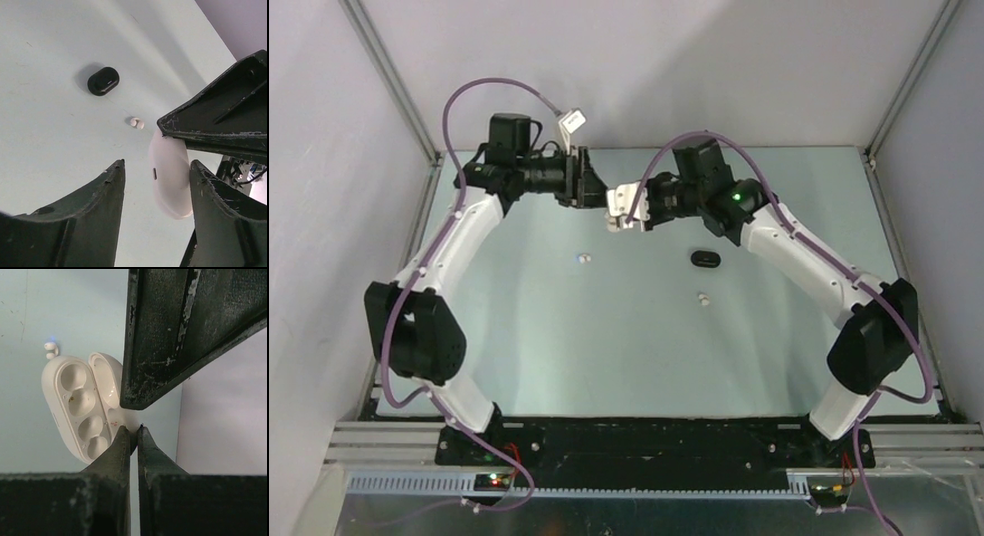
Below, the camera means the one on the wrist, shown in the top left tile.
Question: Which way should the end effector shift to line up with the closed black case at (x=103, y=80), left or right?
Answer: Left.

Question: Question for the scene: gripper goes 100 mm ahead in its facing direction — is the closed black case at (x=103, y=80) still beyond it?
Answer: Yes.

